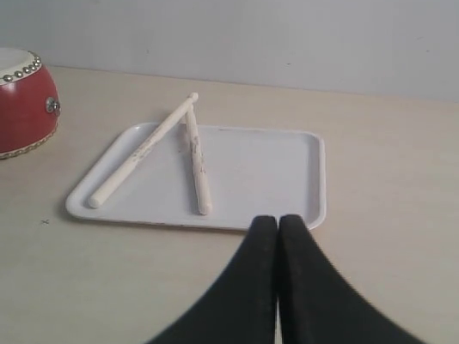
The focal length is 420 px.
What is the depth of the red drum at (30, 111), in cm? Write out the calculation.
True size ≈ 12.2 cm
Opposite edges: (30, 51), (30, 150)
Size in pixels = 150 − 51 = 99 px
Depth = focal length × true size ÷ size in pixels = 420 × 12.2 ÷ 99 = 51.8 cm
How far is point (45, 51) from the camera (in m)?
0.779
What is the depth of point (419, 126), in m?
0.602
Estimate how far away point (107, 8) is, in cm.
70.5
